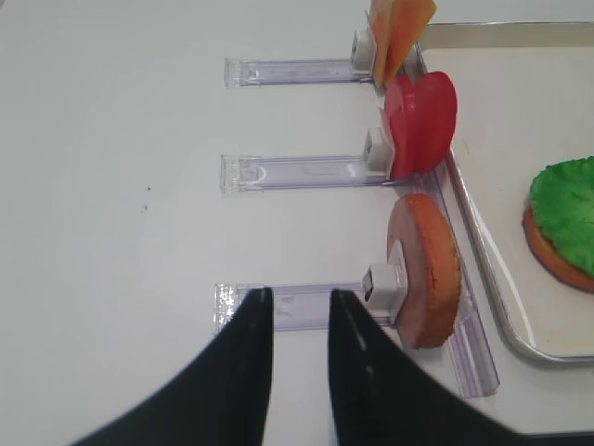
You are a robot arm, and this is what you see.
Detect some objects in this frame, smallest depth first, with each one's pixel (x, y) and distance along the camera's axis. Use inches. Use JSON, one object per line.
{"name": "brown toy bun", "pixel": [427, 315], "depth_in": 10.0}
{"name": "clear plastic rail", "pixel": [297, 307], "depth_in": 13.1}
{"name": "red toy tomato slice", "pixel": [436, 102], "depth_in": 13.6}
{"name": "brown toy bun", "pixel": [542, 248], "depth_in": 13.7}
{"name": "red toy tomato slice", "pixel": [400, 95], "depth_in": 13.8}
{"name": "clear plastic rail", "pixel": [238, 174], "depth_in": 15.8}
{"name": "orange toy cheese slice", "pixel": [410, 19], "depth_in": 16.2}
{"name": "orange toy cheese slice", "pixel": [380, 17], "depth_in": 16.8}
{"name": "beige tray", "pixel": [525, 91], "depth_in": 18.3}
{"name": "clear plastic rail", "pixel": [238, 72], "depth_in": 19.0}

